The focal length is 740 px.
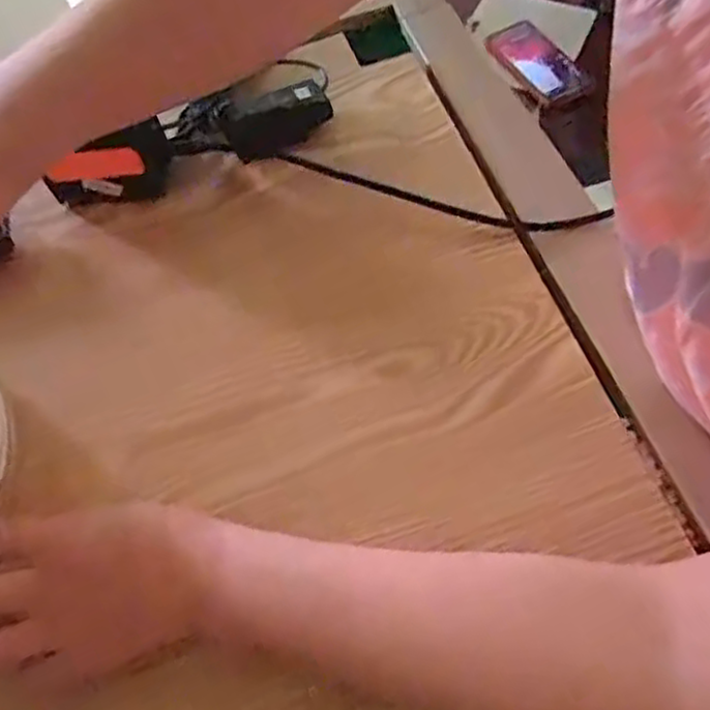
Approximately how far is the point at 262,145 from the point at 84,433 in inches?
9.14

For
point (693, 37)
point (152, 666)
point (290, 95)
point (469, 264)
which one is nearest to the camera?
point (693, 37)

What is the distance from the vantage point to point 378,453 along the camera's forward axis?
405mm

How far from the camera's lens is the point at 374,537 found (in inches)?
15.12

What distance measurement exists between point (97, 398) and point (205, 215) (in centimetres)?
15.0

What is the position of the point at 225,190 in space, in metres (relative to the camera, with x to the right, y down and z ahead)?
(-0.090, -0.114, 0.513)

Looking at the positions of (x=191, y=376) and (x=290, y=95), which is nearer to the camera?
(x=191, y=376)

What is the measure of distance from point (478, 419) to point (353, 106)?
0.863 feet

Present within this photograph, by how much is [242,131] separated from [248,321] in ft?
0.470

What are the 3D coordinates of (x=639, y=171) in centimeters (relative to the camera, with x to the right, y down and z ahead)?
(13.4, -8.7, 35.0)

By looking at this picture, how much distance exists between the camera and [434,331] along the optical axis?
0.439 metres

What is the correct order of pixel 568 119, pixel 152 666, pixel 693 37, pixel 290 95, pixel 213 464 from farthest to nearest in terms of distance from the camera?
pixel 568 119 > pixel 290 95 > pixel 213 464 > pixel 152 666 > pixel 693 37

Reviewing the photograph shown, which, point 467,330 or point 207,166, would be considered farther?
point 207,166

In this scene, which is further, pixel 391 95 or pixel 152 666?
pixel 391 95

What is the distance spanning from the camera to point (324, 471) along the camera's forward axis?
40.2cm

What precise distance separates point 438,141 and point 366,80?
85mm

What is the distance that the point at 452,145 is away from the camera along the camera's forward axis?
0.514 meters

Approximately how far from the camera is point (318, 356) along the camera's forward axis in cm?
43.5

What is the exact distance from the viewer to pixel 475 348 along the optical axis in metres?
0.433

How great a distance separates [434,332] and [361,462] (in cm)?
9.1

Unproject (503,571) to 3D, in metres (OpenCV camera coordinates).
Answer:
(0.065, 0.095, 0.323)

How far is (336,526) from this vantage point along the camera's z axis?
388 millimetres

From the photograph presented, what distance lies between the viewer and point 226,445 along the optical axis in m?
0.413
